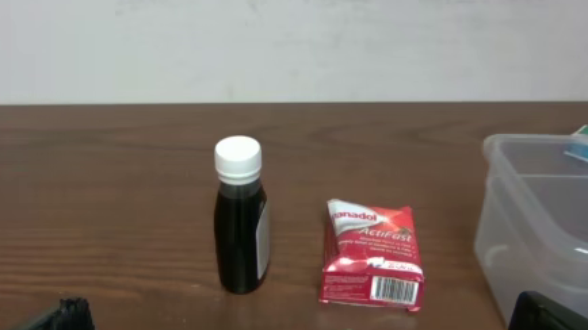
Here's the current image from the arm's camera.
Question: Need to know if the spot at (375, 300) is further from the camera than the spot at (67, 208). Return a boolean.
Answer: false

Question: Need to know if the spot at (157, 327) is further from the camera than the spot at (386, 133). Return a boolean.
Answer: false

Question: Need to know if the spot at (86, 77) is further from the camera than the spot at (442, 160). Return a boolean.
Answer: true

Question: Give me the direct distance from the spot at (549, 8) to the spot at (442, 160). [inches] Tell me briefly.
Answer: ~10.3 in

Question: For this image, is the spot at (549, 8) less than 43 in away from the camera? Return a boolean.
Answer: true

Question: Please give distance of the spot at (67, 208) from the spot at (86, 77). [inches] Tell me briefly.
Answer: Close to 9.9 in.

